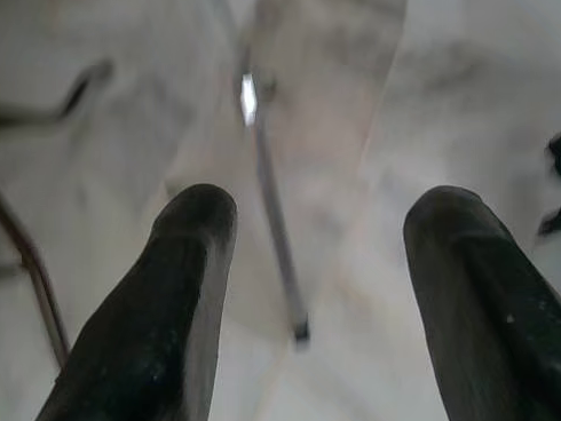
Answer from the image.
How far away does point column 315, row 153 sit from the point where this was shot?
~0.776 m.

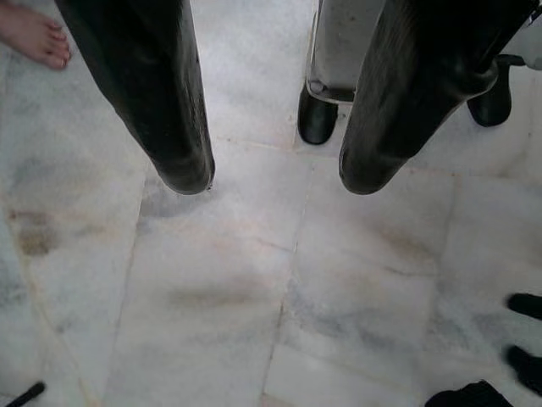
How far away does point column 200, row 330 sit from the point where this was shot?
~0.674 m.

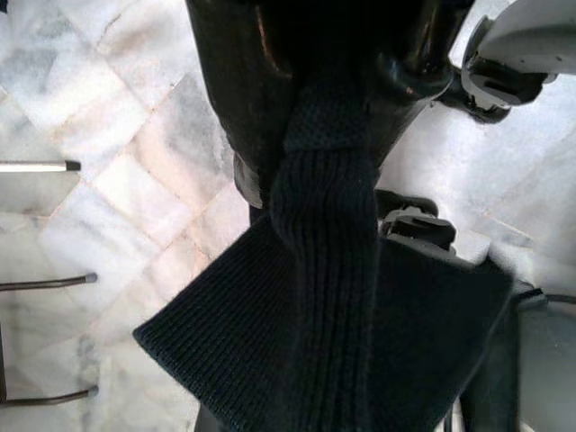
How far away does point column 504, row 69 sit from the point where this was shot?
~0.384 m.

